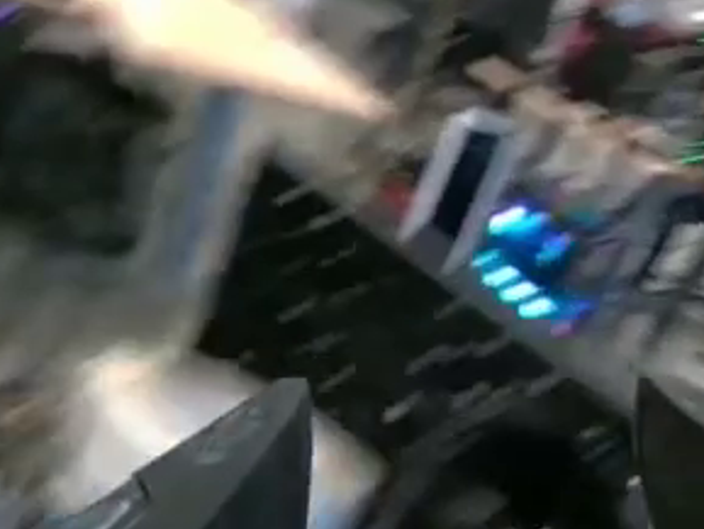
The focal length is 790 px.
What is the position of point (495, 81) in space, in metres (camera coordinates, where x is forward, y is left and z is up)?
(3.634, -0.659, 0.833)

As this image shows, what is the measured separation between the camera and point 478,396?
305 millimetres

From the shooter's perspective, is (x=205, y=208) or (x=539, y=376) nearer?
(x=539, y=376)

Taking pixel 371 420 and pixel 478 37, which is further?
pixel 478 37

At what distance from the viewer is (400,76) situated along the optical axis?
148.86 inches

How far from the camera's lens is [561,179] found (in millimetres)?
3472

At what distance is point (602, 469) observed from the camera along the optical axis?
274mm

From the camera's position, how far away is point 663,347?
3.64 m

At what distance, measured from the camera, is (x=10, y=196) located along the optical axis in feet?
7.85

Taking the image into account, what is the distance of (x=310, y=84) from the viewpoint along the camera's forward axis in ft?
7.11

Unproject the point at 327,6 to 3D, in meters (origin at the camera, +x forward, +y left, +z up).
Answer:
(3.797, 0.111, 1.216)

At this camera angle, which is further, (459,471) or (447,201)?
(447,201)

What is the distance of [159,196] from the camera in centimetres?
234.6

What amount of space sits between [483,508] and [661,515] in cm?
20.5

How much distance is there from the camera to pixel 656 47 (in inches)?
133.79

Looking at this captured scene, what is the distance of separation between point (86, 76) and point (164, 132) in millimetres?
260

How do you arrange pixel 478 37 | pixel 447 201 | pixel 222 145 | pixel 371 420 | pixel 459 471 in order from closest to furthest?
pixel 459 471, pixel 371 420, pixel 447 201, pixel 222 145, pixel 478 37

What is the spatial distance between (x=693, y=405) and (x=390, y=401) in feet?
0.80

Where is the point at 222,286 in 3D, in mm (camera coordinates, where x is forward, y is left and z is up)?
(408, 65, -11)

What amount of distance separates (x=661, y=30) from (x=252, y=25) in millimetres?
1875

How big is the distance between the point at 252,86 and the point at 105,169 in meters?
0.61

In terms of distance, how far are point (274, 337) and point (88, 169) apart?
6.919 feet

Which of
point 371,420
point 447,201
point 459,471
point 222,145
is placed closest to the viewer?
point 459,471
